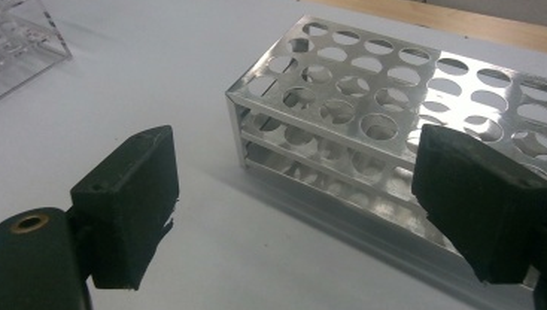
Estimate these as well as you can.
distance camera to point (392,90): 184 mm.
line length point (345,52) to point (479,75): 81 mm.
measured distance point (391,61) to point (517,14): 2018 mm.
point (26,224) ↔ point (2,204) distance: 219 mm.
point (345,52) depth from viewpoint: 207 mm.
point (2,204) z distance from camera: 229 mm.
